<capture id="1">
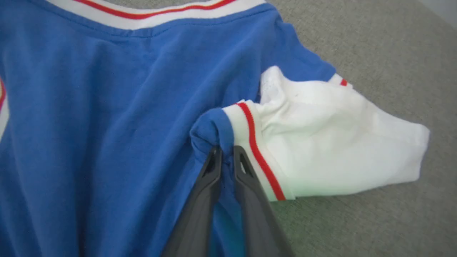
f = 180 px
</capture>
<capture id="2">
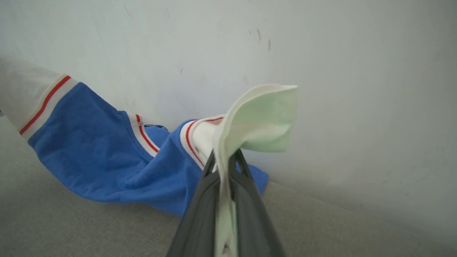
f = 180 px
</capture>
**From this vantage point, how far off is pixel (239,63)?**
The estimated depth of pixel (239,63) from the camera is 29.5 centimeters.

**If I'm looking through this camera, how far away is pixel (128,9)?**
From the viewpoint of this photo, pixel (128,9) is 33.9 centimeters away.

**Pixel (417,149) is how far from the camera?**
Seen from the camera, pixel (417,149) lies at a depth of 23.9 centimeters.

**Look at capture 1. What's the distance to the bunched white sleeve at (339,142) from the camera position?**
The range from the camera to the bunched white sleeve at (339,142) is 11.1 centimeters.

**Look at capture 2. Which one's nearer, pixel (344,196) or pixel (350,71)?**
Of pixel (344,196) and pixel (350,71), the shallower in depth is pixel (350,71).

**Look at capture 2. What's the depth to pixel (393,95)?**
From where the picture was taken, pixel (393,95) is about 22.0 centimeters away.

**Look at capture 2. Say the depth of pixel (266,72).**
Pixel (266,72) lies at roughly 28.0 centimeters from the camera.

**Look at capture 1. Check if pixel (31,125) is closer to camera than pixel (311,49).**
Yes.

